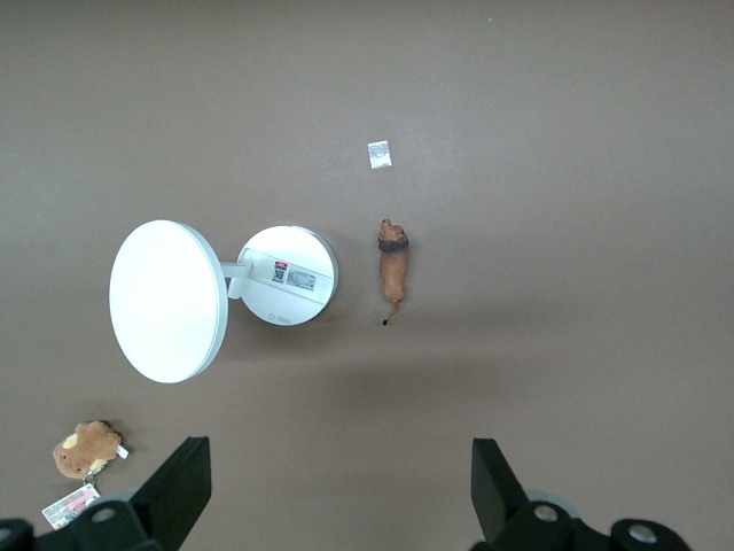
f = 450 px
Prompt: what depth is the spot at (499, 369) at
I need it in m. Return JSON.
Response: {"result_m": 0.548}

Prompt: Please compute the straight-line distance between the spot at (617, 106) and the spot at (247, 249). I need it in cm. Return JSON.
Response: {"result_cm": 45.3}

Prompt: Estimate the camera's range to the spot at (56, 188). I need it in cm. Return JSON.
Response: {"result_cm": 56.0}

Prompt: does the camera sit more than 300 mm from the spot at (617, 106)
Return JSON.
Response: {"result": true}

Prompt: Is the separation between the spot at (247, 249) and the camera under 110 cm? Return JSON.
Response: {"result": true}

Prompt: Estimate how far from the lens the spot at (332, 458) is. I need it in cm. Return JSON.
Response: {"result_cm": 58.0}

